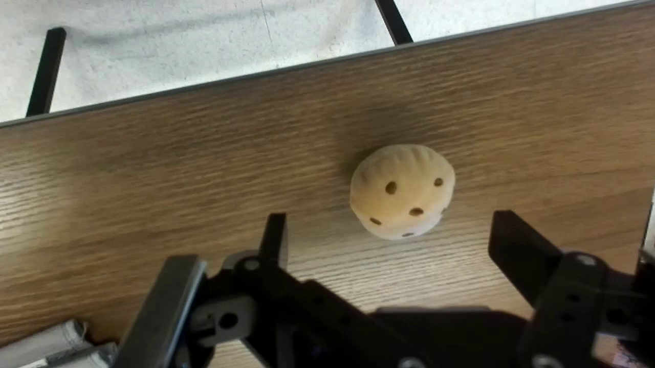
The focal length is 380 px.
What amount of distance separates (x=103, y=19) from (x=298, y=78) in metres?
0.861

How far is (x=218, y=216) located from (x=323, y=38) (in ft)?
2.593

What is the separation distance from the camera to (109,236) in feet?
0.657

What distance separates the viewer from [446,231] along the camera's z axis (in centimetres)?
22.3

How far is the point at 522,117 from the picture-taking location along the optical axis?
19.9 cm

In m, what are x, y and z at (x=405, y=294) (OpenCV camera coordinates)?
(0.050, 0.071, 0.241)

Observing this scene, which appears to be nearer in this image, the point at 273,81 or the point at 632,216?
the point at 273,81

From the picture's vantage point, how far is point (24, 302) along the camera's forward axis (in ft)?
0.692

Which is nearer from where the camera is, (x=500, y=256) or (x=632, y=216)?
(x=500, y=256)

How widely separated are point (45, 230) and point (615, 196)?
0.321 m

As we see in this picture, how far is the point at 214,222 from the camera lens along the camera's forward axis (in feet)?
0.670

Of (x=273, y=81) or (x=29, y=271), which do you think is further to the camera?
(x=29, y=271)

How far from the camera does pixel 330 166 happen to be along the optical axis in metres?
0.199

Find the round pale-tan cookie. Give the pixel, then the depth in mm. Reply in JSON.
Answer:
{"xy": [402, 191], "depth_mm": 170}

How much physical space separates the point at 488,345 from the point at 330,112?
5.12 inches

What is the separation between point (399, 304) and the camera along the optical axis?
0.799 ft

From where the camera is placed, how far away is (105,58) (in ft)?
2.816

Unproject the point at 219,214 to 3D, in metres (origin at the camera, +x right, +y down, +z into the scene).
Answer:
(-0.058, 0.017, 0.203)
